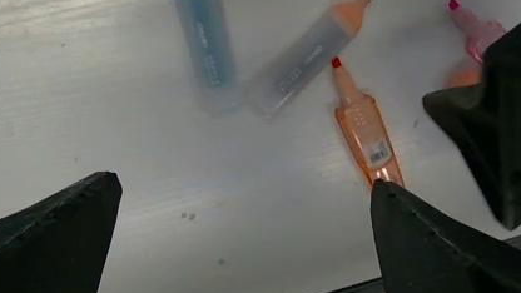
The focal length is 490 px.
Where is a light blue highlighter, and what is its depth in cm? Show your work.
Location: (199, 3)
Edges: (183, 27), (225, 17)
Apparent size = sqrt((225 - 183)**2 + (27 - 17)**2) = 43 px
Physical size ~ 2.6 cm
Depth = focal length * physical size / apparent size = 490 * 2.6 / 43 = 29.6 cm
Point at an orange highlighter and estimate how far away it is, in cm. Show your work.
Location: (357, 114)
Edges: (342, 132), (381, 116)
Apparent size = sqrt((381 - 342)**2 + (132 - 116)**2) = 42 px
Physical size ~ 2.8 cm
Depth = focal length * physical size / apparent size = 490 * 2.8 / 42 = 32.7 cm
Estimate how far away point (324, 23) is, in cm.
29.9
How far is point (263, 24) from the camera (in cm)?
29.7
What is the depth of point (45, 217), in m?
0.104
